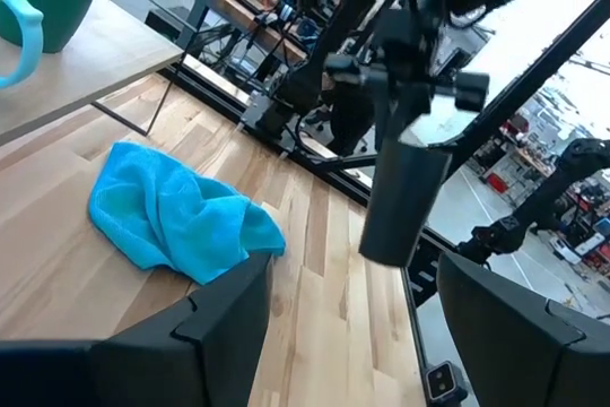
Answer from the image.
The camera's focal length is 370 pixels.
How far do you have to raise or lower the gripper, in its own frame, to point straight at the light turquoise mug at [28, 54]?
66 millimeters up

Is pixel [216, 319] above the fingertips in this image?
no

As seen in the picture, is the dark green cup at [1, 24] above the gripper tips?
yes

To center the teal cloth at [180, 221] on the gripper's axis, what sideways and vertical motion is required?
181 millimeters left, then 102 millimeters down

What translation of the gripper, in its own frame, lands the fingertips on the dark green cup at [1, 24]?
267 millimeters left, then 92 millimeters up, then 218 millimeters forward

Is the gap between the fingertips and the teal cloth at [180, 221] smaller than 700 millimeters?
yes

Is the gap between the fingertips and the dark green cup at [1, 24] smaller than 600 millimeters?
yes

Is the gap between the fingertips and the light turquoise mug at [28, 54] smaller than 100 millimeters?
no

